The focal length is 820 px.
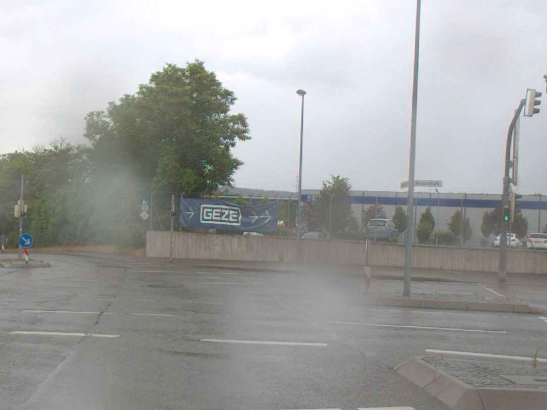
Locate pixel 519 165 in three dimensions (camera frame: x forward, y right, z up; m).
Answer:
(33.13, 9.82, 1.50)

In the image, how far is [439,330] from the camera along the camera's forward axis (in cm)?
1355

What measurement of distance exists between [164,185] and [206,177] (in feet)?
11.7

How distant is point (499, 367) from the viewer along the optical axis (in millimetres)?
8813

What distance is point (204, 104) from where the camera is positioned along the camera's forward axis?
48.2 m

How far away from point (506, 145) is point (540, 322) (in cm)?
1714

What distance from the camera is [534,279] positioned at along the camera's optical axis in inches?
1266

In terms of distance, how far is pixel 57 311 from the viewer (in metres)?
15.6

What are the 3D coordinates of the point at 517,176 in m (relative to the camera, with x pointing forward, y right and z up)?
(32.12, 9.43, 1.04)

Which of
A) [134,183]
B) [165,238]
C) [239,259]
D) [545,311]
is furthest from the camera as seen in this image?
[134,183]

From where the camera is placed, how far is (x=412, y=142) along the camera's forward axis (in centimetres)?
2015

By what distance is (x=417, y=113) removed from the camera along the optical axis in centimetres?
2016

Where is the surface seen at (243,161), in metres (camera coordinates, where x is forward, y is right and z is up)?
(48.85, -1.84, 2.45)

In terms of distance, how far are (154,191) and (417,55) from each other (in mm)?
36720

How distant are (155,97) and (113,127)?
11.4 meters

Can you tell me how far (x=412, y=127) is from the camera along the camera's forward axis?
65.5 ft

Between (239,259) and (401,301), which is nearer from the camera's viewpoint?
(401,301)

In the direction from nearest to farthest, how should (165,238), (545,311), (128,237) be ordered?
(545,311)
(165,238)
(128,237)

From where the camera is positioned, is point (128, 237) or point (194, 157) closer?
point (194, 157)

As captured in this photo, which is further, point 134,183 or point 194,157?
point 134,183

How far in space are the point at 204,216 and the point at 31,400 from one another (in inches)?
1450

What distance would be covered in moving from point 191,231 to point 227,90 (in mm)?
8552

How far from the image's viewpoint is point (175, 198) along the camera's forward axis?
49.4m
